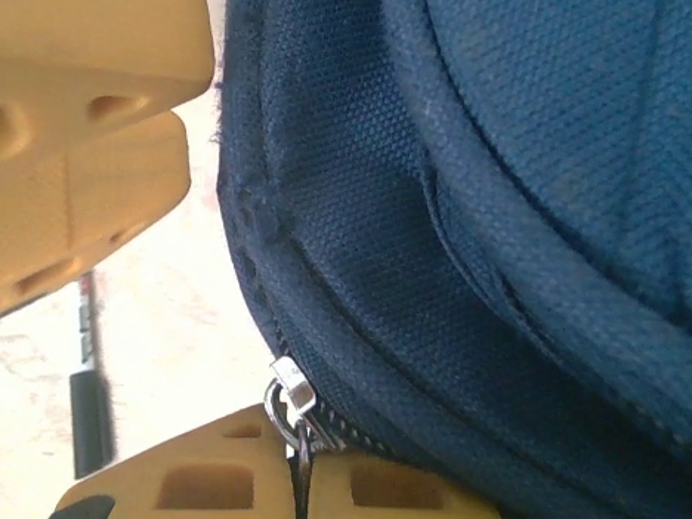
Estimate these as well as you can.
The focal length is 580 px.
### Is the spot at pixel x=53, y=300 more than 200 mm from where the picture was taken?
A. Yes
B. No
A

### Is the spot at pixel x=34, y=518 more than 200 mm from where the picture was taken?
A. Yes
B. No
A

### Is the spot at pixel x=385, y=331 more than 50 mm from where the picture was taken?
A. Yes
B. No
A

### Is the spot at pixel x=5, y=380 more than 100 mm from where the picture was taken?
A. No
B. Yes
B

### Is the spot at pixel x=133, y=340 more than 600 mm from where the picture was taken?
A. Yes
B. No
B

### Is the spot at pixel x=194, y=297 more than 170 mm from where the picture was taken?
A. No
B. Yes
B

